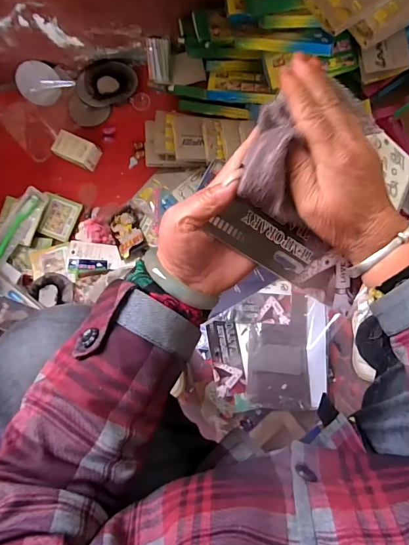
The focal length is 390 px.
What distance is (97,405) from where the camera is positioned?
292 millimetres

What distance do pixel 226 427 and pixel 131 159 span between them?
0.609 m

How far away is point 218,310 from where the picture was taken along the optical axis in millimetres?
783

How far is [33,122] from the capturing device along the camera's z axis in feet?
2.934

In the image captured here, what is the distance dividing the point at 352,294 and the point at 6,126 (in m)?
0.884

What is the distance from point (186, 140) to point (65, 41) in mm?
338

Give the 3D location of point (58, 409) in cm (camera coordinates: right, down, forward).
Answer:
(-10.7, 10.1, 29.9)

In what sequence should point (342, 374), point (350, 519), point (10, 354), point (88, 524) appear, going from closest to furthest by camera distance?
point (350, 519) < point (88, 524) < point (10, 354) < point (342, 374)

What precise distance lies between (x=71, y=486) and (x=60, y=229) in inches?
26.84

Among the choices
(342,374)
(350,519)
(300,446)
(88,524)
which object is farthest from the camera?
(342,374)

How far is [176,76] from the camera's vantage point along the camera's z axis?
884 millimetres

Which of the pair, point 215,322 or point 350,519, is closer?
point 350,519

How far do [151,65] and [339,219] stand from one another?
2.526 ft

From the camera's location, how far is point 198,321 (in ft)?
1.100

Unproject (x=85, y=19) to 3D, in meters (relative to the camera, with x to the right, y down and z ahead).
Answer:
(-0.235, -0.503, 0.777)

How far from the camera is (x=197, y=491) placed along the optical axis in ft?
0.934

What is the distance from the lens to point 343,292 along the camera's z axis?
343 mm

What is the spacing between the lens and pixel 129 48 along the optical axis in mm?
866

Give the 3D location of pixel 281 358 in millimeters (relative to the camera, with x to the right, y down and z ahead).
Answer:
(151, 167, 750)

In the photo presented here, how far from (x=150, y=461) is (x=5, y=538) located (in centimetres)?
17.7

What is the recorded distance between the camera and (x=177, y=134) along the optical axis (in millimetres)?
760

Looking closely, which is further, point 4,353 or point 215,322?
point 215,322

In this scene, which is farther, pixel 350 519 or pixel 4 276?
pixel 4 276
